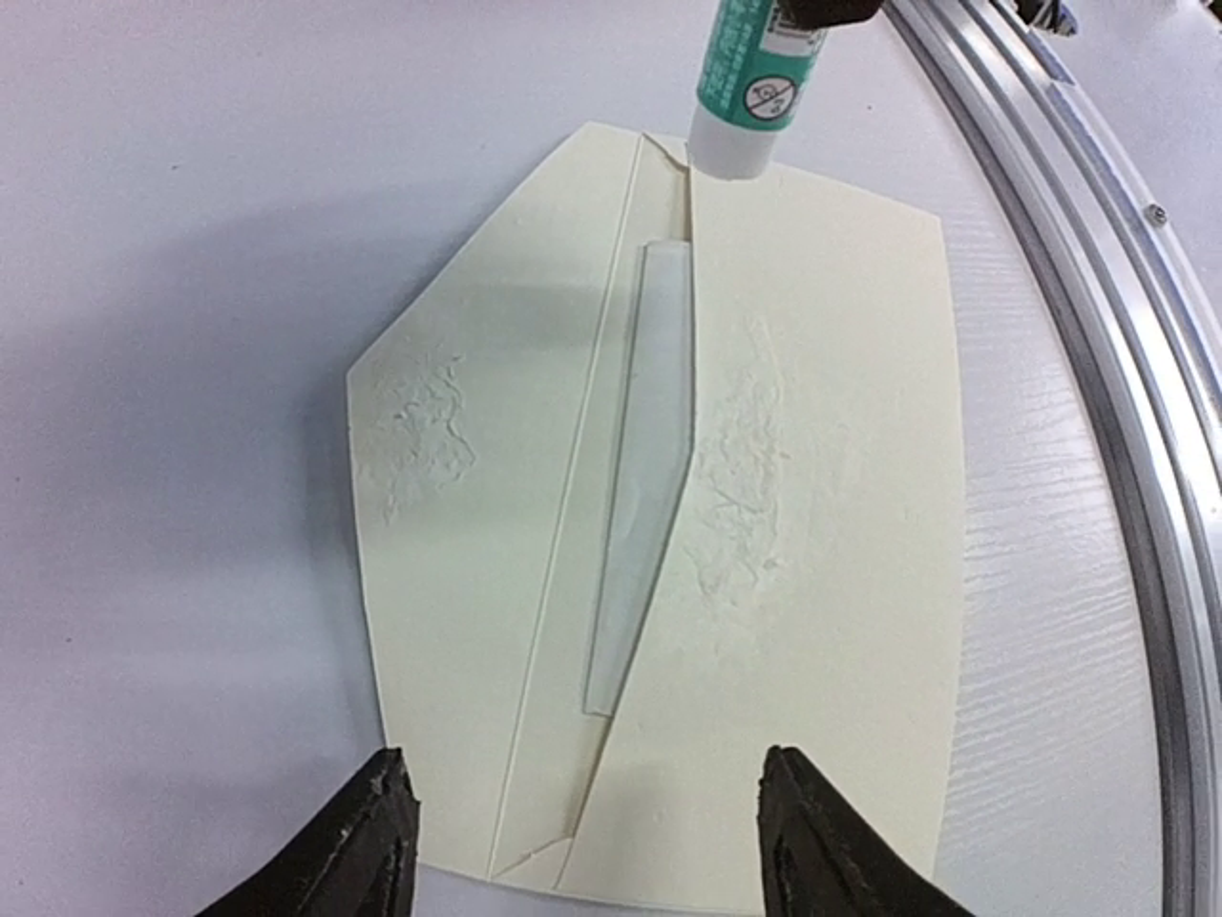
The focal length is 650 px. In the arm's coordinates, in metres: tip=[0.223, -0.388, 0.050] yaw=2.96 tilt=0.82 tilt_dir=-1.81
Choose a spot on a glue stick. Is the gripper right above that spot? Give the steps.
Glue stick: at (757, 58)
Where the gripper would land: (580, 758)
Offset right in the image: about 0.026 m
Offset up in the image: about 0.112 m
Image right, in the arm's axes = (cos(yaw), sin(yaw)) = (cos(2.96), sin(2.96)) = (-0.984, 0.181)
Image up, in the arm's axes = (-sin(yaw), cos(yaw)) = (-0.181, -0.984)
Move = offset right * image right + offset up * image up = 0.026 * (-0.984, 0.181) + 0.112 * (-0.181, -0.984) = (-0.046, -0.106) m
New position = tip + move = (0.223, -0.388) + (-0.046, -0.106) = (0.177, -0.494) m
Distance to move = sqrt((-0.046)^2 + (-0.106)^2) = 0.116 m
Lined up (within 0.02 m)? 0.116 >= 0.02, so no
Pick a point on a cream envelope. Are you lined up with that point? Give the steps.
Cream envelope: at (697, 440)
Where the gripper would land: (580, 758)
Offset right in the image: about 0.029 m
Offset up in the image: about 0.078 m
Image right, in the arm's axes = (cos(yaw), sin(yaw)) = (cos(2.96), sin(2.96)) = (-0.984, 0.181)
Image up, in the arm's axes = (-sin(yaw), cos(yaw)) = (-0.181, -0.984)
Move = offset right * image right + offset up * image up = 0.029 * (-0.984, 0.181) + 0.078 * (-0.181, -0.984) = (-0.043, -0.072) m
New position = tip + move = (0.223, -0.388) + (-0.043, -0.072) = (0.180, -0.460) m
Distance to move = sqrt((-0.043)^2 + (-0.072)^2) = 0.084 m
Lined up (within 0.02 m)? 0.084 >= 0.02, so no
